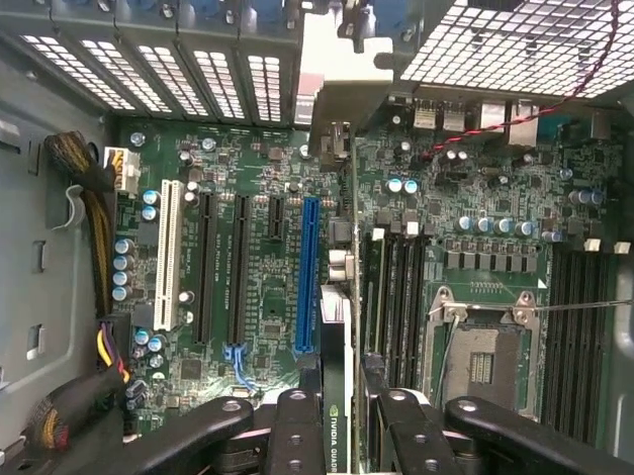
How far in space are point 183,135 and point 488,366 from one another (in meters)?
0.239

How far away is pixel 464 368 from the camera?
0.820 feet

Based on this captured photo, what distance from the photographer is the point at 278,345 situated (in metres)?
0.242

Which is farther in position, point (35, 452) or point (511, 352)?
point (511, 352)

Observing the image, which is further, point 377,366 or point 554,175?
point 554,175

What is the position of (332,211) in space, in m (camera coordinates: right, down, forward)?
(0.009, -0.016, 0.245)

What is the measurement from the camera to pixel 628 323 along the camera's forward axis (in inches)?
10.04

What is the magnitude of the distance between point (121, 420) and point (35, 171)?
0.140 m

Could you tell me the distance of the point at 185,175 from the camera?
0.780ft

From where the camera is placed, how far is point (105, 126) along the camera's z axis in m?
0.229

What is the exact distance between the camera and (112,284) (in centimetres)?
23.0

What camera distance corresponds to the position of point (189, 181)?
0.237 metres

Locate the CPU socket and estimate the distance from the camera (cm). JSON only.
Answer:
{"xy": [481, 345], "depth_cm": 25.1}

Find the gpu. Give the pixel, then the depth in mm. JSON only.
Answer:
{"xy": [340, 310], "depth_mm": 143}

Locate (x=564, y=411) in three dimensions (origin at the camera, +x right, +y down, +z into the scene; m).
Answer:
(0.162, 0.114, 0.254)

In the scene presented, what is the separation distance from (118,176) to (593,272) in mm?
295

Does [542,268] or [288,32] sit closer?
[288,32]

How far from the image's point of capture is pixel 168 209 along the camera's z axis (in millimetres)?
226

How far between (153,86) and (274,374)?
17.1 cm
